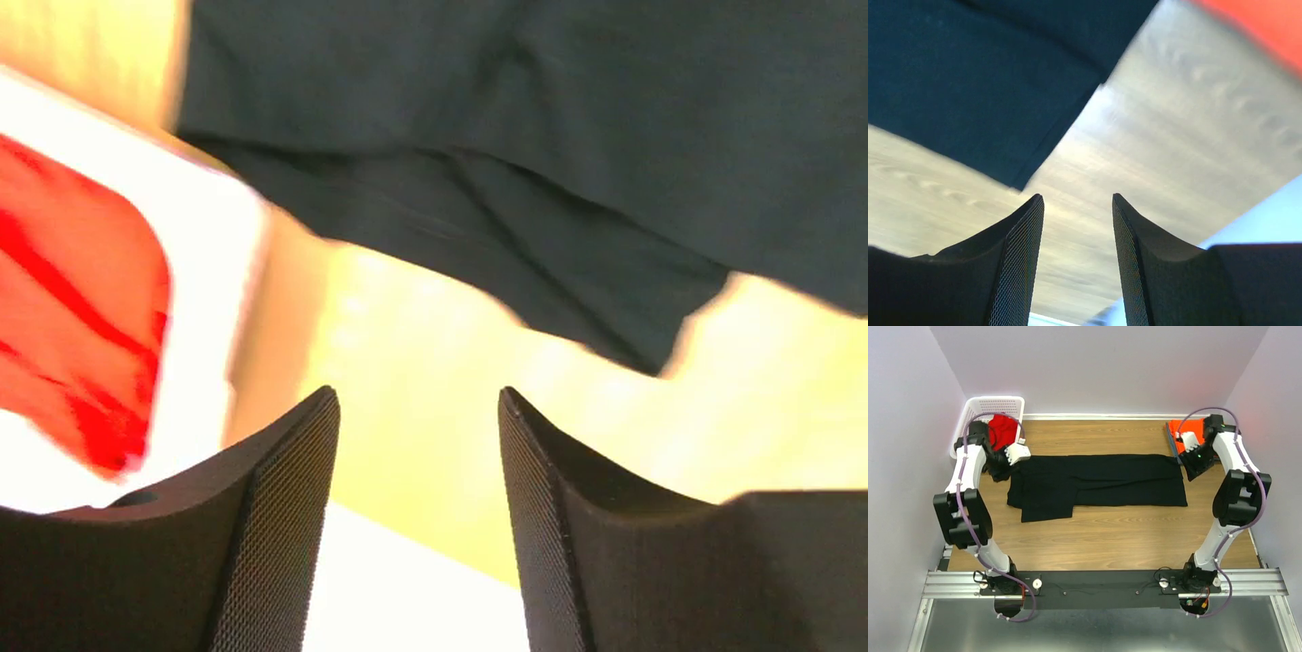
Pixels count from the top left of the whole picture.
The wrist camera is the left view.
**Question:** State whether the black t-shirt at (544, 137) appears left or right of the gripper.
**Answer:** Right

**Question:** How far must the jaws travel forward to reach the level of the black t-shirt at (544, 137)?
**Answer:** 4.4 inches

